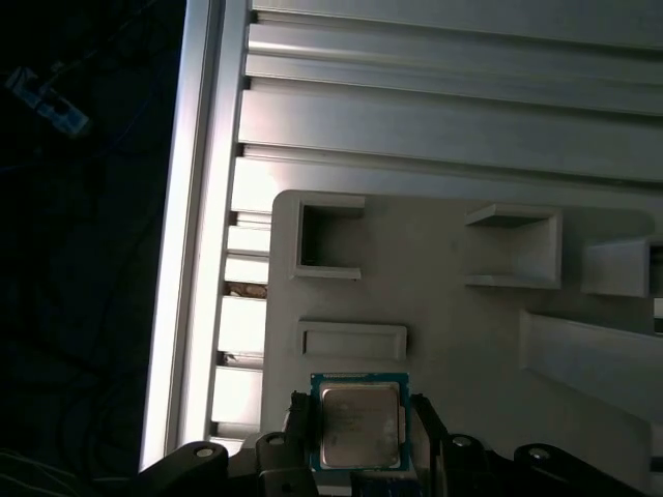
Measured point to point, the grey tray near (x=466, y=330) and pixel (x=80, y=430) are 116.8 centimeters apart.
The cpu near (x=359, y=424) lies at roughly 15.1 centimeters from the camera.
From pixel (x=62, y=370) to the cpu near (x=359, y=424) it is 115.9 centimeters.
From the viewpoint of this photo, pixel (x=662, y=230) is 23.8 centimeters away.
